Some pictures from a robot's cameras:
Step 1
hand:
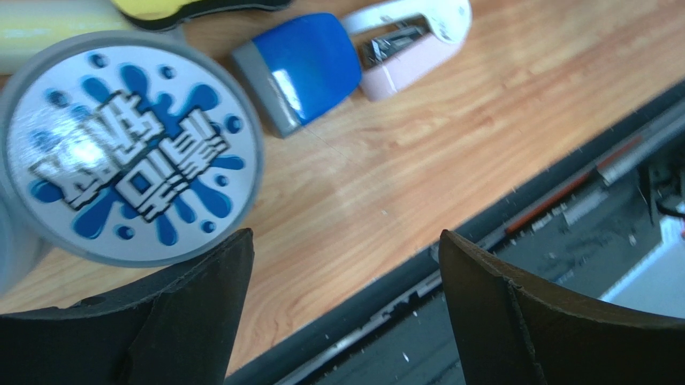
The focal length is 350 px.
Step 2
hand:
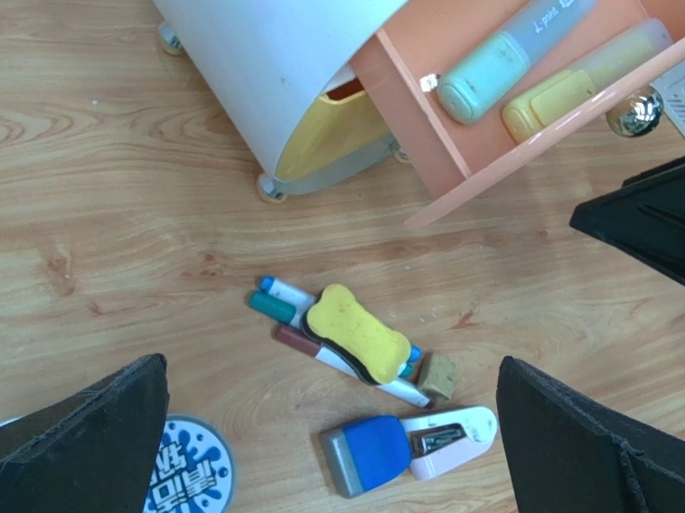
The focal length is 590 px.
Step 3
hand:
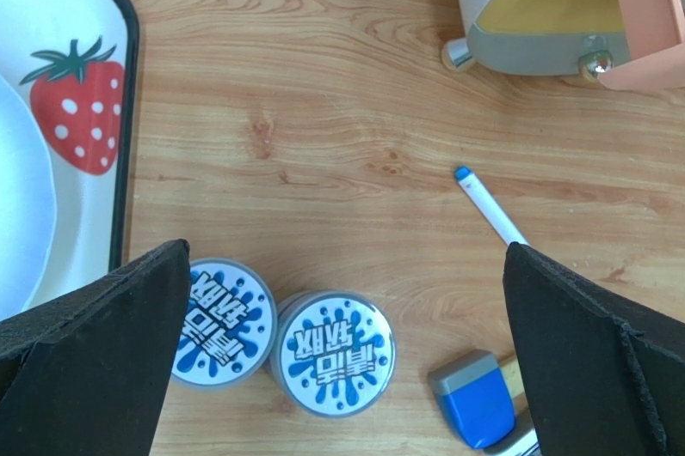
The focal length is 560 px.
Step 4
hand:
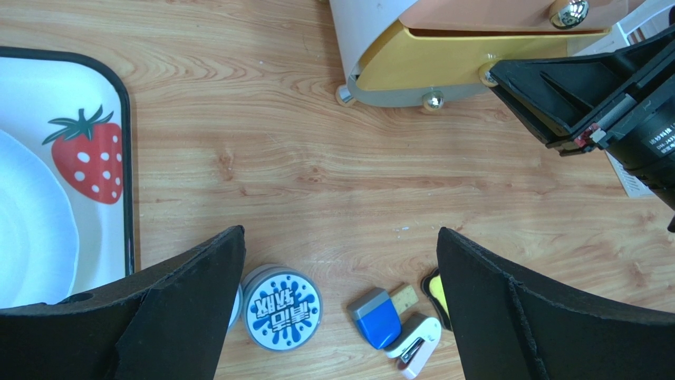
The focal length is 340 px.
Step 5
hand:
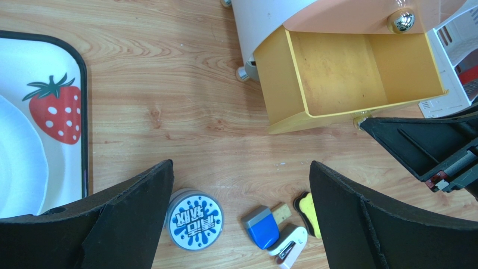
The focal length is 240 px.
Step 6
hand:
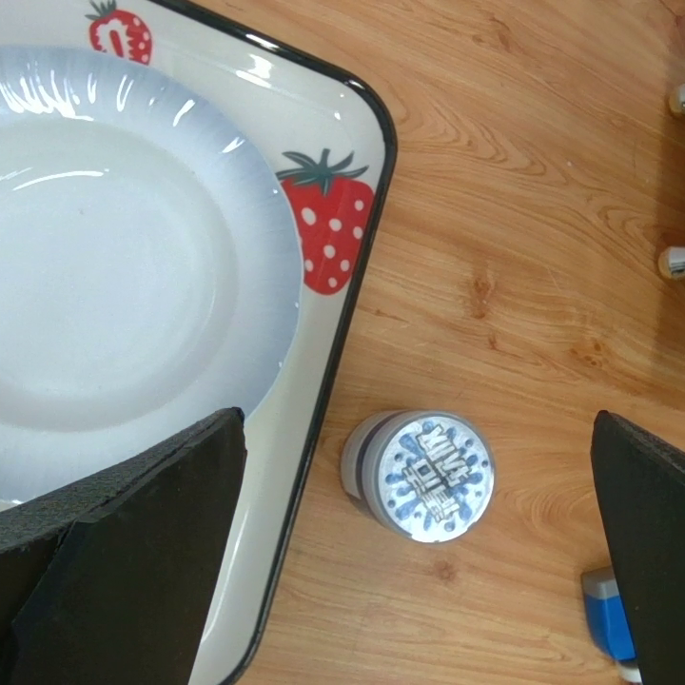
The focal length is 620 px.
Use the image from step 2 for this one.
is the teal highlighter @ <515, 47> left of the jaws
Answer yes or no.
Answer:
No.
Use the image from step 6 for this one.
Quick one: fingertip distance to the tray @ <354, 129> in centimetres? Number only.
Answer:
26.7
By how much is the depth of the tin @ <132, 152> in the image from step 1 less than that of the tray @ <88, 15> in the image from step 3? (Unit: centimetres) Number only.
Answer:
25.5
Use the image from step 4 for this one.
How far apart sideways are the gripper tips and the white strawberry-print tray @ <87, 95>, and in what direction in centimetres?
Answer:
left: 22.4
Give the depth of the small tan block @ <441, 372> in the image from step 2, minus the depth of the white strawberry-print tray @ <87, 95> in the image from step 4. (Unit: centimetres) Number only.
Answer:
11.3
